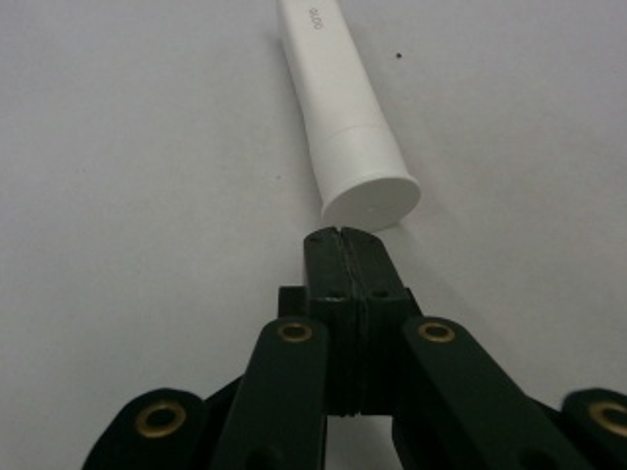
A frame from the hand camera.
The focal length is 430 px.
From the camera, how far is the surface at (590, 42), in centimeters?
16.2 centimeters or so.
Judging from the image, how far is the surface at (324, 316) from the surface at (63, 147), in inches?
I get 4.5 inches.
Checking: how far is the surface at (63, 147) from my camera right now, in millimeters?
138 millimeters, roughly.
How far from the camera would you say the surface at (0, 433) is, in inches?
Maybe 3.9 inches.
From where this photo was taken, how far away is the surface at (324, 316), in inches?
Maybe 2.9 inches.
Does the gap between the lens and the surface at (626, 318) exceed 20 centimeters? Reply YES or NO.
NO.
